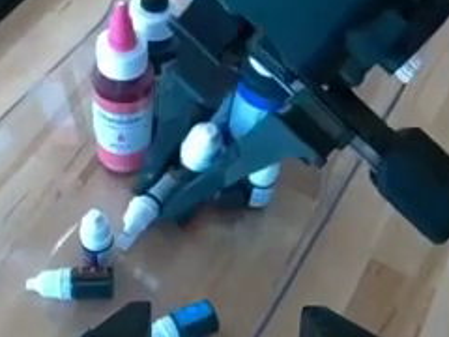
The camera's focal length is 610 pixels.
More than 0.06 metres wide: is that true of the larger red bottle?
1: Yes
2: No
2
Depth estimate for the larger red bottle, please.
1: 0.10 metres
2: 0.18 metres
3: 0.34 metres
3
